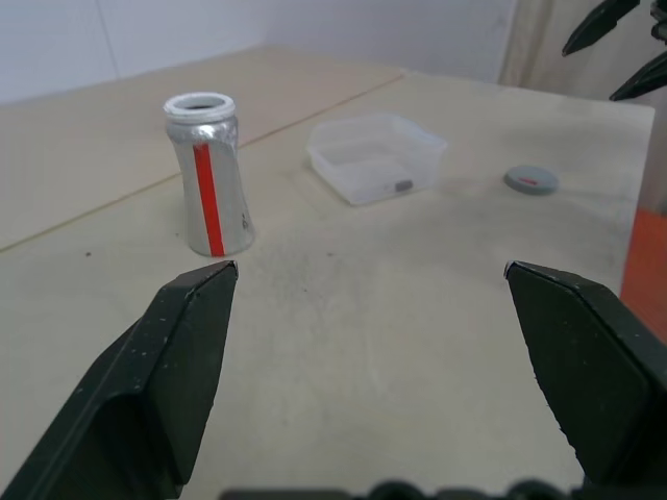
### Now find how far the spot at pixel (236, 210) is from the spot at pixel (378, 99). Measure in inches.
15.4

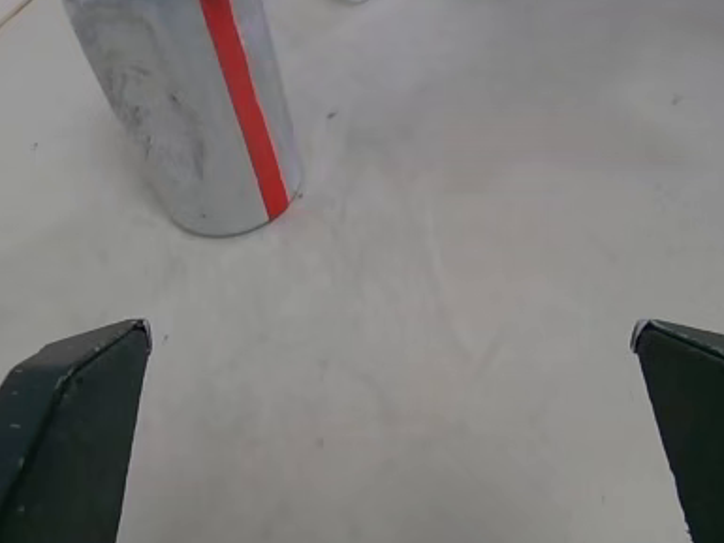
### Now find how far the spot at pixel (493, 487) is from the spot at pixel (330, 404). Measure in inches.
2.0

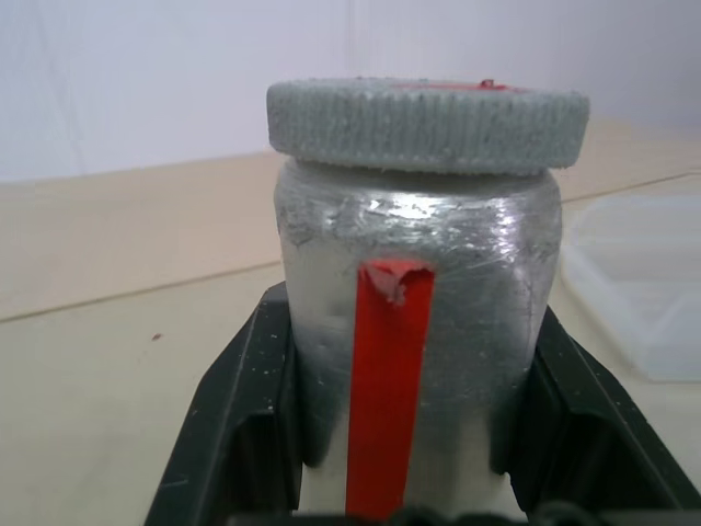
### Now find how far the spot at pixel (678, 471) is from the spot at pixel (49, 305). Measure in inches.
11.1

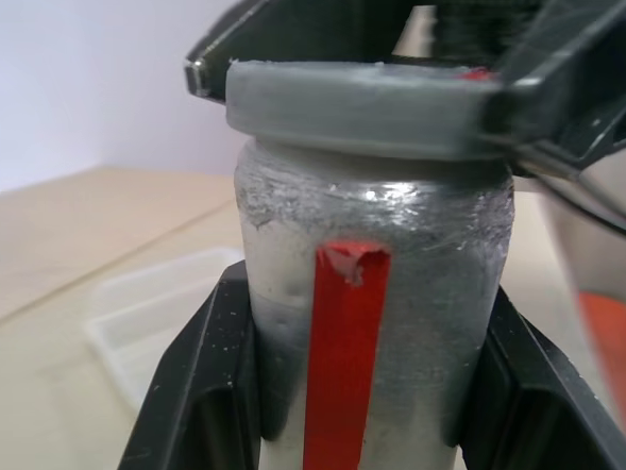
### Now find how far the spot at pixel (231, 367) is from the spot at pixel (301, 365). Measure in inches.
0.4

